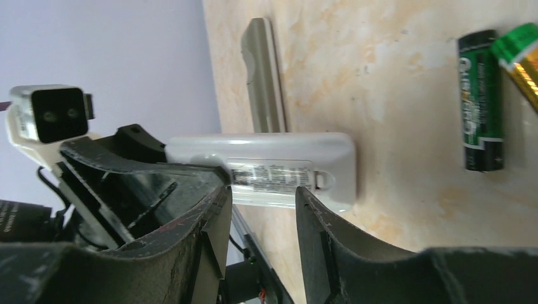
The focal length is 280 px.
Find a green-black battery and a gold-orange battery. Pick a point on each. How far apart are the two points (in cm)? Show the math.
Green-black battery: at (479, 69), depth ~ 8.1 cm
Gold-orange battery: at (514, 49), depth ~ 7.2 cm
Gap in the image plane ~ 0.3 cm
Depth gap = 8.1 - 7.2 = 0.9 cm
Distance = sqrt(gap in the image plane**2 + depth gap**2) = sqrt(0.3**2 + 0.9**2) = 0.9 cm
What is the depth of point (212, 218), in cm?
10.3
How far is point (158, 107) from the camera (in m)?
0.651
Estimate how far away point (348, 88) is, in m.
0.158
